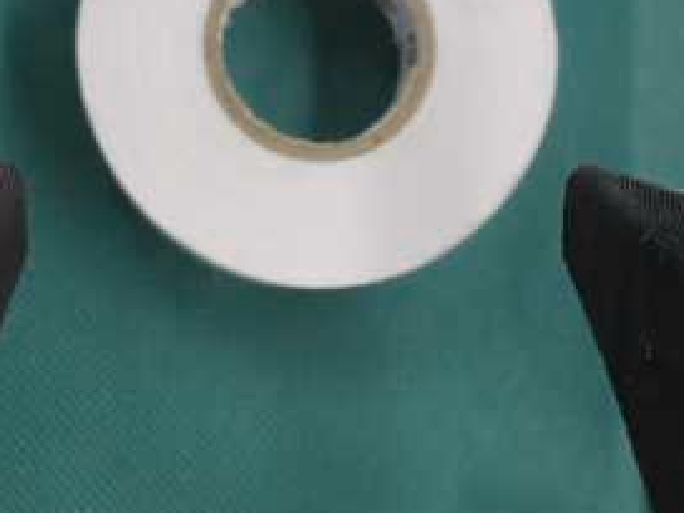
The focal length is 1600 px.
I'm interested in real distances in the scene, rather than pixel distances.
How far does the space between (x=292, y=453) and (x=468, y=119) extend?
62 millimetres

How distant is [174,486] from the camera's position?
262 mm

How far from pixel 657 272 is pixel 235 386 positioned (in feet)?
0.44

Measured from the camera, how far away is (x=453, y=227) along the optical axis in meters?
0.25

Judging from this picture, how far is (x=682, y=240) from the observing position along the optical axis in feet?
0.44

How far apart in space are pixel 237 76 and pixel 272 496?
0.07m

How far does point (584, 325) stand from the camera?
27.4cm

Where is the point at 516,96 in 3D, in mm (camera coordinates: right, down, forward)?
(28, -25, 256)

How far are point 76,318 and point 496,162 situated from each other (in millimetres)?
72

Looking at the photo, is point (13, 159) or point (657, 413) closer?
point (657, 413)

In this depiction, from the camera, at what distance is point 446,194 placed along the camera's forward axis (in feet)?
0.83

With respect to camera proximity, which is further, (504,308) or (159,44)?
(504,308)

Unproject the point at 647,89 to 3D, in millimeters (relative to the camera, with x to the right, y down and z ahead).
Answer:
(53, -29, 278)

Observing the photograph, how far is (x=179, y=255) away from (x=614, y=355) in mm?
121

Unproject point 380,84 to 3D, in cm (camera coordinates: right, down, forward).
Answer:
(0.7, -2.9, 27.1)

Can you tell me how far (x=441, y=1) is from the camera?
0.836 ft

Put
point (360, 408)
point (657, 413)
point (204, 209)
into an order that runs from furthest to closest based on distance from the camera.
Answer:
1. point (360, 408)
2. point (204, 209)
3. point (657, 413)

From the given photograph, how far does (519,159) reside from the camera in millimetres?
255

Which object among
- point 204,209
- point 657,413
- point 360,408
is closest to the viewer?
point 657,413

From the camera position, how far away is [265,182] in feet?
0.82

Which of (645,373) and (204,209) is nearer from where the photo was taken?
(645,373)

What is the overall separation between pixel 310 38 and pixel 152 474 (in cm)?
7.7

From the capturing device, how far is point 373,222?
0.25 m
